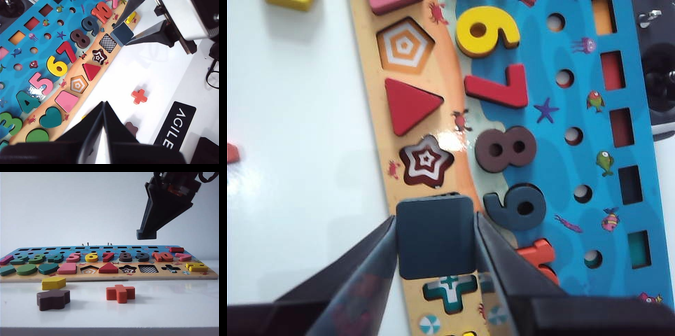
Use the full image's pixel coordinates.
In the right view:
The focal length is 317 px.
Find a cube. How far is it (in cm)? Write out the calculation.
Location: (435, 236)
Endpoints: (431, 197), (440, 276)
Span in the image = sqrt((440 - 431)^2 + (276 - 197)^2) = 80 px
True span: about 2.9 cm
Depth = focal length * true span / span in the image = 317 * 2.9 / 80 = 11.5 cm
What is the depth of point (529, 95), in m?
0.21
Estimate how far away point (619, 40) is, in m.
0.21
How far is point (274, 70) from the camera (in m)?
0.20
